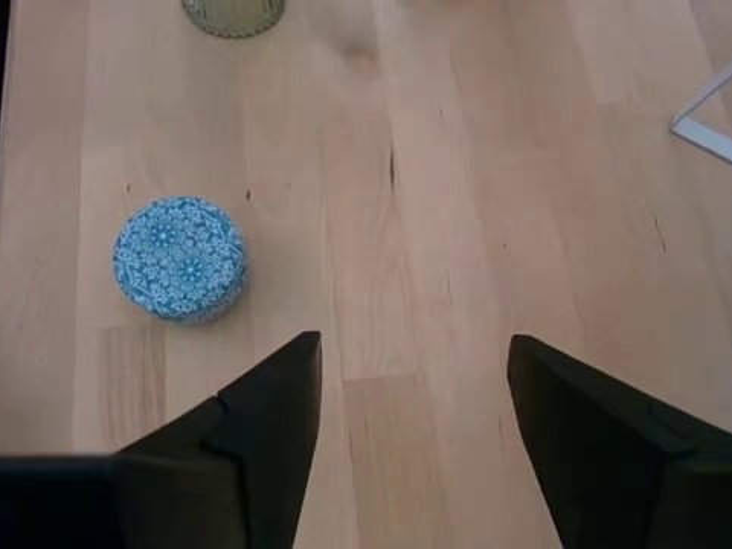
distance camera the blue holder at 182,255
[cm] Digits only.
24.2
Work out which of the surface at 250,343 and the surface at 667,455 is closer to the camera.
surface at 667,455
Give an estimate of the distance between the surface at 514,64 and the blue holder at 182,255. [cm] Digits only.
25.1
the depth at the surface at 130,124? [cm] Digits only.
30.3
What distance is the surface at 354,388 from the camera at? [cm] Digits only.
26.9
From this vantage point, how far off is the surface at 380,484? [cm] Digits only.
25.7
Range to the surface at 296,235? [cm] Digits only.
29.1
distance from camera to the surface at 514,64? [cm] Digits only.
33.4
